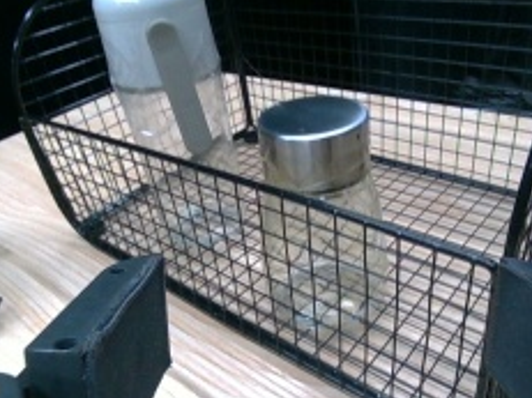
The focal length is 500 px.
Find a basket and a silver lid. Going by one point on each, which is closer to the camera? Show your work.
Basket: pixel (530, 196), depth ≈ 14.0 cm
Silver lid: pixel (314, 132), depth ≈ 21.0 cm
Compare the depths: 14.0 < 21.0
Answer: basket
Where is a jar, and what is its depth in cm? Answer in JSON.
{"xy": [314, 166], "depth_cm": 21.4}
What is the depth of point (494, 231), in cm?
32.3
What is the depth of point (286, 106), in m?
0.236
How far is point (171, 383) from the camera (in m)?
0.260
